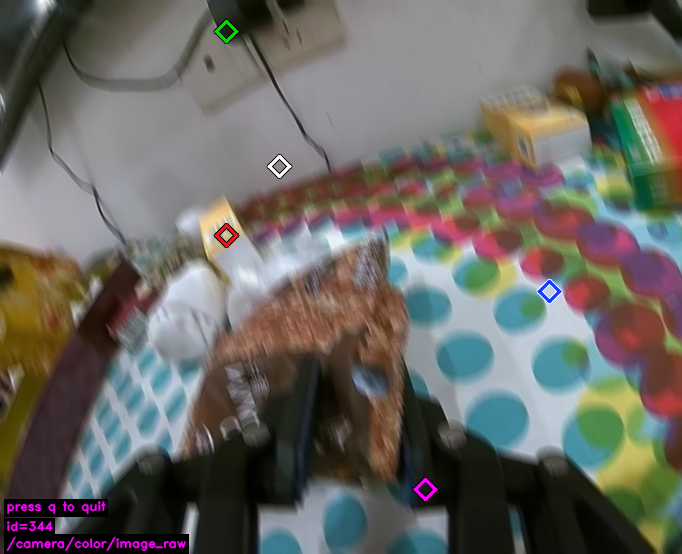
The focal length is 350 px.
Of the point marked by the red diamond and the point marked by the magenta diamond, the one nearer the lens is the point marked by the magenta diamond.
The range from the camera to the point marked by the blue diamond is 5.5 inches.
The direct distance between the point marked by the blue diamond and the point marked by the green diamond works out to 11.0 inches.
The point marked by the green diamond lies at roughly 8.2 inches from the camera.
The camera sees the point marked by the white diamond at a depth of 14.1 inches.
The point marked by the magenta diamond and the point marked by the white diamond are 13.8 inches apart.
